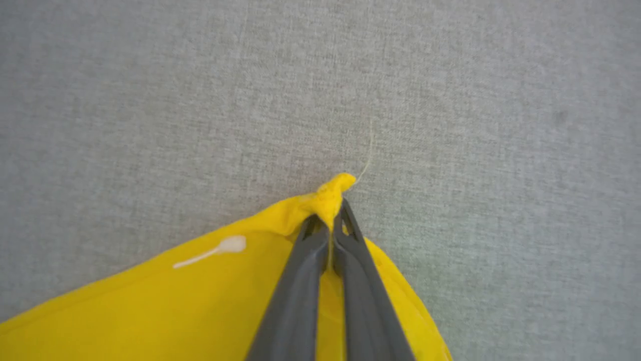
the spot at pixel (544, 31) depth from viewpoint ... 0.11 meters
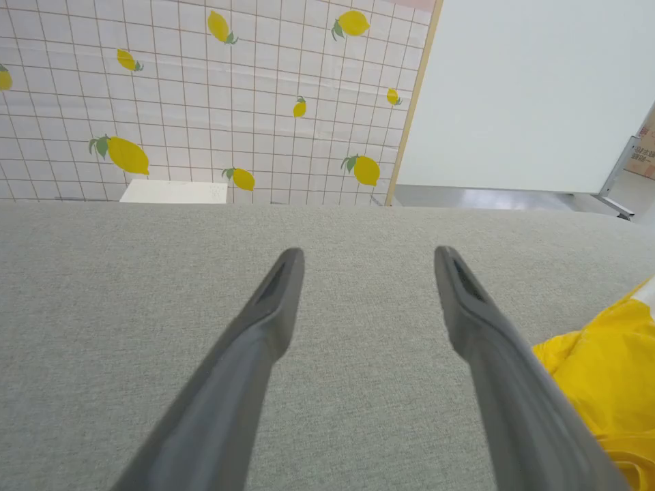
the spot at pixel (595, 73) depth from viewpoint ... 1.07 meters
